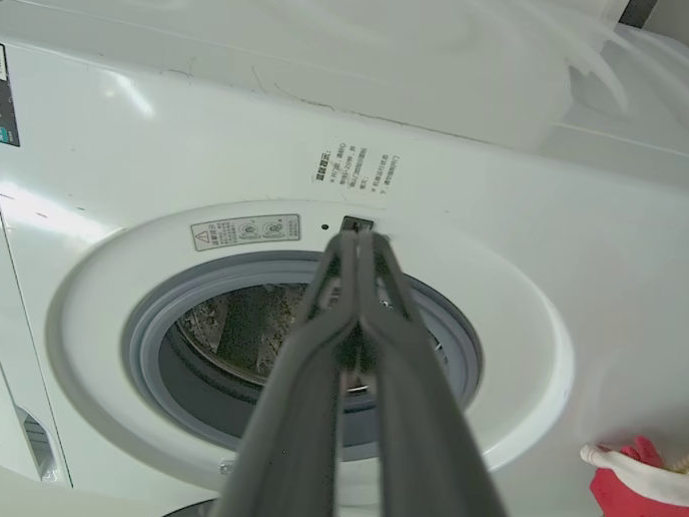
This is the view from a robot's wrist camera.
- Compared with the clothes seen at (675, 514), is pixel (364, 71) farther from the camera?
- Nope.
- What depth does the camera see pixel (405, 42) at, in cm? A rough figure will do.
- About 39 cm.
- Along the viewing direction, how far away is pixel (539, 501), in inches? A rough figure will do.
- About 25 in.
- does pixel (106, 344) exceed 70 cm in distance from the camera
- Nope.
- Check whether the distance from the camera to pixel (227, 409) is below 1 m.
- Yep.
